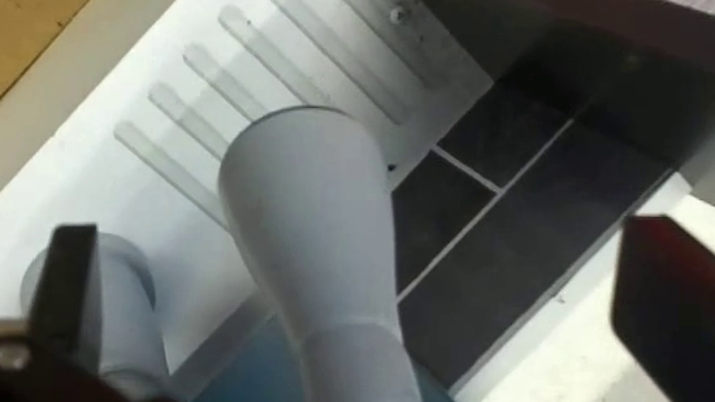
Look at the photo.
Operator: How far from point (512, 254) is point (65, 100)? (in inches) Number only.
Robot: 6.4
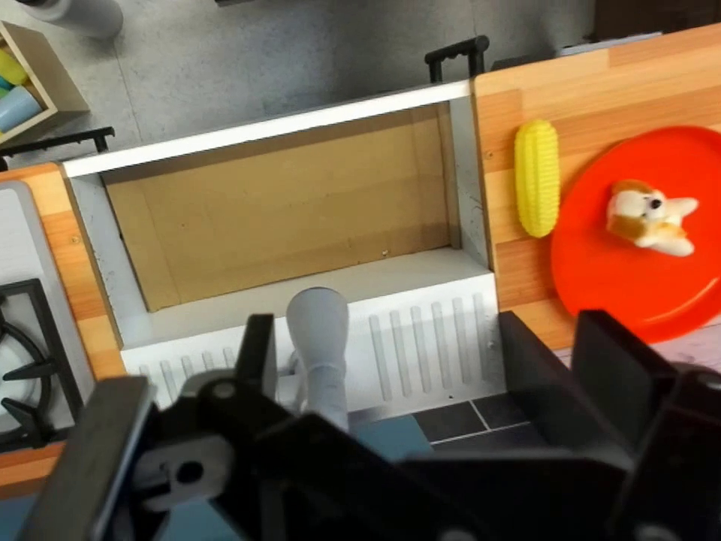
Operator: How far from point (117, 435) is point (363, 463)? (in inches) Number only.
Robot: 1.8
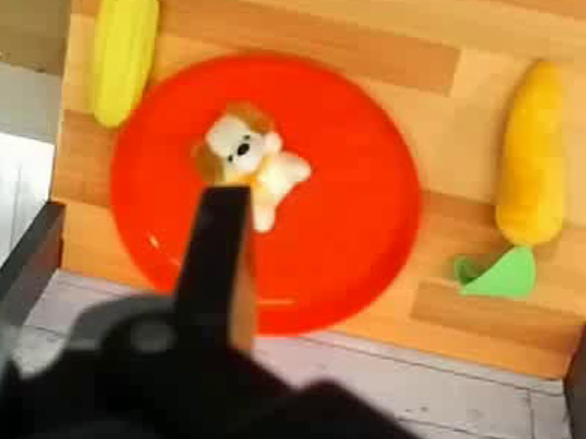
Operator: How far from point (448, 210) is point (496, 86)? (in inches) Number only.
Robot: 3.3
